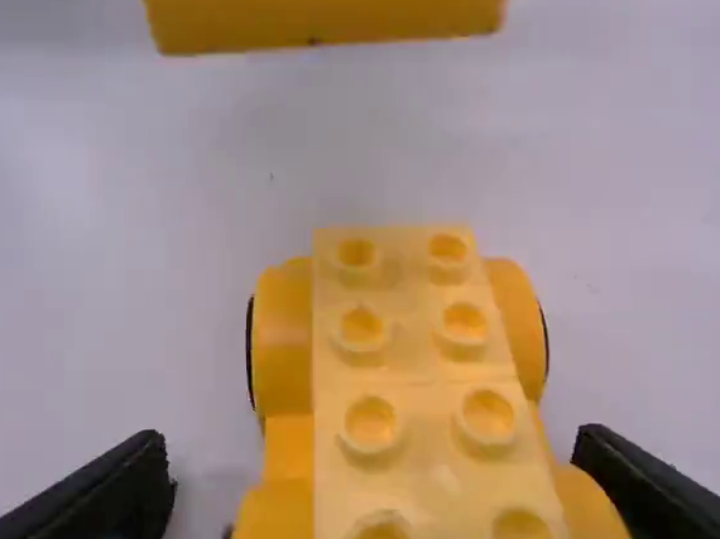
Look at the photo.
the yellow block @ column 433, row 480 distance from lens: 6.6 cm
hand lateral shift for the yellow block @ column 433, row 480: right by 0.8 cm
